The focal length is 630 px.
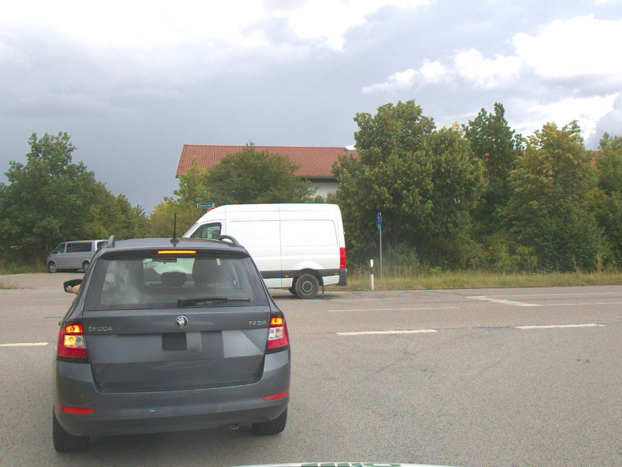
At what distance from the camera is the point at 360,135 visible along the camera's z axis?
32.1 m

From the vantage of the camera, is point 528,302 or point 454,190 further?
point 454,190

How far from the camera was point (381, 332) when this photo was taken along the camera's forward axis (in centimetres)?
1003

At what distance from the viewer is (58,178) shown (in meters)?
44.0

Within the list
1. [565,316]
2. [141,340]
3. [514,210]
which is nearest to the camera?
[141,340]

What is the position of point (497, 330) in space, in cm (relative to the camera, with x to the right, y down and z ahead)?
(301, 149, 1009)

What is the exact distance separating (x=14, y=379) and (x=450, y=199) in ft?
84.2

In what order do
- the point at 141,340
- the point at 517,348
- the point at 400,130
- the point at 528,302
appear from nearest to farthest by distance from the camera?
the point at 141,340 < the point at 517,348 < the point at 528,302 < the point at 400,130

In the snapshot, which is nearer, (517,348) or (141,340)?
(141,340)

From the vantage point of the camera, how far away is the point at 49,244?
143 feet

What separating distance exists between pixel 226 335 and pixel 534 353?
5.32 metres

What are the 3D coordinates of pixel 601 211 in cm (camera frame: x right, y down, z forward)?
(1486, -105, 3192)

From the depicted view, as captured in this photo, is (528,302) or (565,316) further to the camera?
(528,302)

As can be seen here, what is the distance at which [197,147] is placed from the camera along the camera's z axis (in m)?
57.8

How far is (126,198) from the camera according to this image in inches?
2977

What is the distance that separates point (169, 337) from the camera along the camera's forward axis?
383 centimetres

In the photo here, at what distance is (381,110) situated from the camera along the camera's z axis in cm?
3168

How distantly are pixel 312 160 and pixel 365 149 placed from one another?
20577mm

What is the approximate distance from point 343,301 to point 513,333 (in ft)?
24.0

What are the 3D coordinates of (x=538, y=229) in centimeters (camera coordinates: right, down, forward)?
(1138, -19, 3126)

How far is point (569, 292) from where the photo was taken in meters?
19.1

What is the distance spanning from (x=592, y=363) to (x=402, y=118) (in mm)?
24893

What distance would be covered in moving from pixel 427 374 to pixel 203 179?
35441 millimetres
